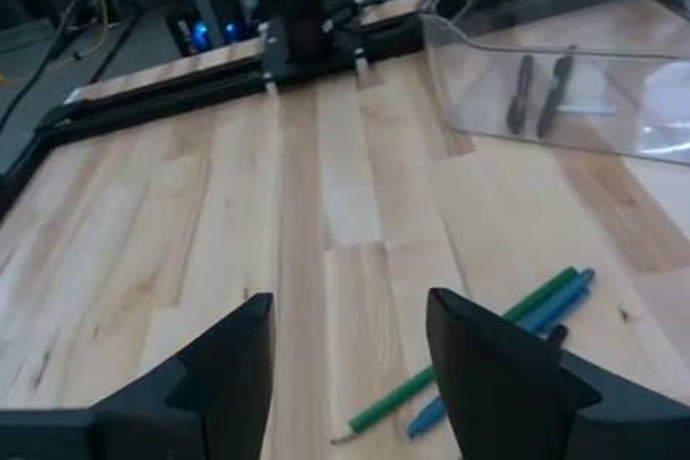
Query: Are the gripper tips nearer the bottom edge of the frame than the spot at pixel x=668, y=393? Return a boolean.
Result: false
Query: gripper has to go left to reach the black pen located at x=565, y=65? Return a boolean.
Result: false
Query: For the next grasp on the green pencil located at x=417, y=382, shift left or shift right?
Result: right
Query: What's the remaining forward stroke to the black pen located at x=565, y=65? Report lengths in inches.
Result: approximately 10.3 in
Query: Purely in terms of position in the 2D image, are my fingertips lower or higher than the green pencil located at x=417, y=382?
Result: higher
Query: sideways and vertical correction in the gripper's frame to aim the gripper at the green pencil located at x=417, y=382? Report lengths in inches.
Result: right 2.1 in and down 4.6 in
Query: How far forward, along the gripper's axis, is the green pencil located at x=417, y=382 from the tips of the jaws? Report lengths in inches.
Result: approximately 5.1 in
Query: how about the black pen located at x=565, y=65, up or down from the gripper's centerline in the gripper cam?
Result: up
